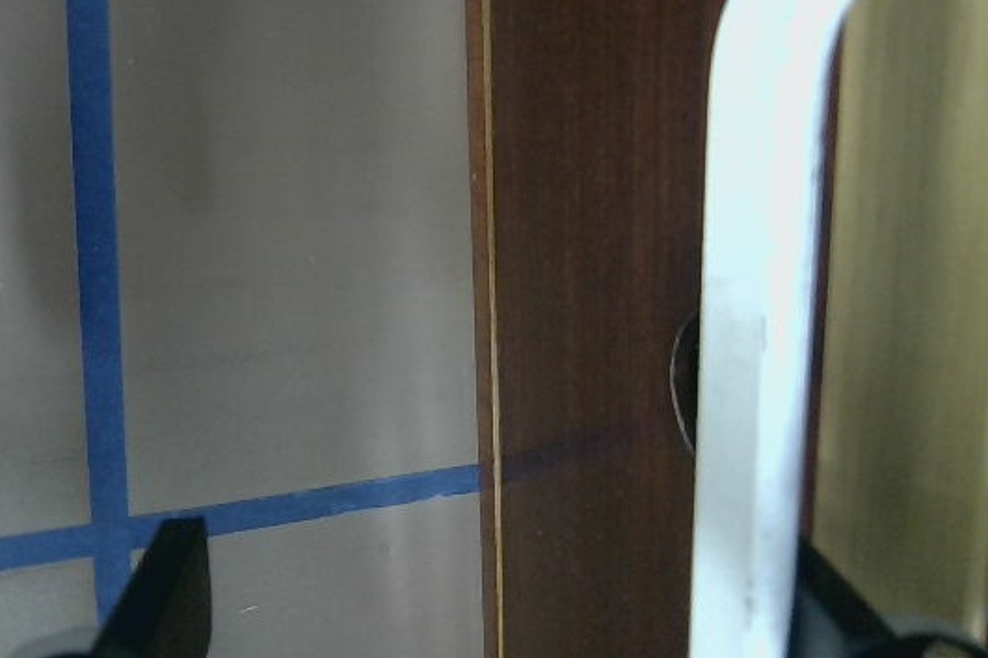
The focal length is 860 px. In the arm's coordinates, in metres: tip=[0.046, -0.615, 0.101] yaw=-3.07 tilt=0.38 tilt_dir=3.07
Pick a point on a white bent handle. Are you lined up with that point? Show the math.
White bent handle: at (756, 333)
Going straight down, the gripper lands at: (311, 364)
Error right in the picture ≈ 0.030 m
Error up in the picture ≈ 0.045 m
Picture right, in the arm's axes = (cos(yaw), sin(yaw)) = (cos(-3.07), sin(-3.07)) = (-0.997, -0.072)
Picture up, in the arm's axes = (-sin(yaw), cos(yaw)) = (0.072, -0.997)
Move = error right × picture right + error up × picture up = 0.030 × (-0.997, -0.072) + 0.045 × (0.072, -0.997) = (-0.027, -0.047) m
Target = tip + move = (0.046, -0.615) + (-0.027, -0.047) = (0.019, -0.662) m
Distance to move = √((-0.027)² + (-0.047)²) = 0.054 m
Lined up (within 0.02 m)? 0.054 ≥ 0.02, so no
